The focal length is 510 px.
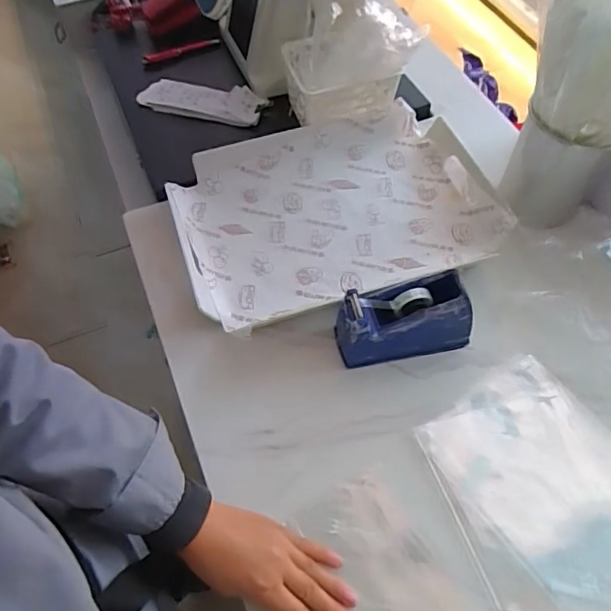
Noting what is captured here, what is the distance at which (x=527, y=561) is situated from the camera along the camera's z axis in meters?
0.47

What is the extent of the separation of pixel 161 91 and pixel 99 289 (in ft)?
3.41

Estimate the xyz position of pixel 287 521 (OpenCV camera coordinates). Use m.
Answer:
(-0.018, 0.204, 0.476)

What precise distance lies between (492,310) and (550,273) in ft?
0.26

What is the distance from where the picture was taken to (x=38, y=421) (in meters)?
0.35

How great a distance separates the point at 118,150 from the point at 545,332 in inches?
29.20

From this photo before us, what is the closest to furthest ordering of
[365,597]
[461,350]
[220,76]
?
[365,597]
[461,350]
[220,76]

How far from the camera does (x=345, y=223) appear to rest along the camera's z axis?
65.9 centimetres

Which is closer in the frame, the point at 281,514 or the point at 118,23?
the point at 281,514

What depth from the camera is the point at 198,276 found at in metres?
0.59

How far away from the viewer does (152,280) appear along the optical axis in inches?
24.33

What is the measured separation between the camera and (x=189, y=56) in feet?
2.68

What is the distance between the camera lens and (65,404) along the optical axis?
14.56 inches

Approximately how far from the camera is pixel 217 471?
0.50m

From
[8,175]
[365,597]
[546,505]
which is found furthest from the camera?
[8,175]

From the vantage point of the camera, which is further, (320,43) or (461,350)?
(320,43)

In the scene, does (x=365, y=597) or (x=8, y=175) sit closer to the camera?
(x=365, y=597)

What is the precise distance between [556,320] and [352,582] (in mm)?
347

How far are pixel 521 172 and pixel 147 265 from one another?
1.564 ft

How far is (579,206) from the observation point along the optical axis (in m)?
0.64

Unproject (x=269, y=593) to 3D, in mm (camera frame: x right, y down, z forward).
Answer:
(-30, 235, 407)

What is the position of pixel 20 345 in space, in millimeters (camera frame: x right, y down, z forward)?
(-209, 29, 360)

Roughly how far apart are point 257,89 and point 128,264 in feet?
3.46
